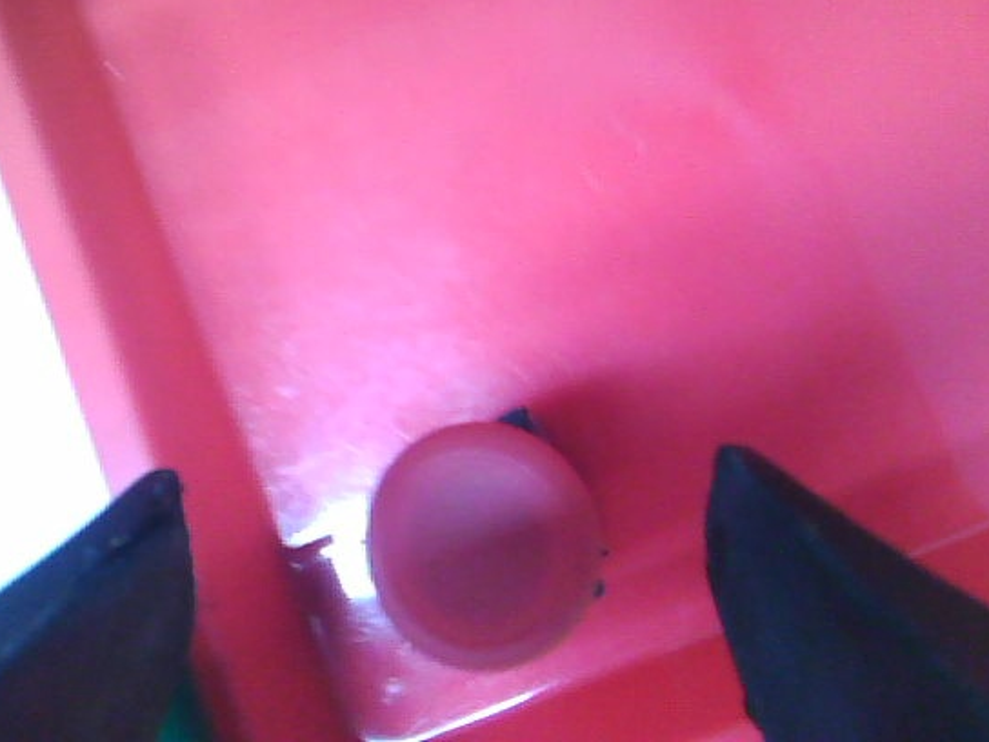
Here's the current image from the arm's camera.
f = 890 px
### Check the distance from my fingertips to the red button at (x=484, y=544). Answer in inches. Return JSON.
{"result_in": 1.0}

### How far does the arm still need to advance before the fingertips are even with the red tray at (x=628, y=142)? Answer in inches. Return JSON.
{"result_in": 4.8}

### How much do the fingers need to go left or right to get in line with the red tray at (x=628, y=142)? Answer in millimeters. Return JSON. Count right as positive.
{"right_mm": 42}

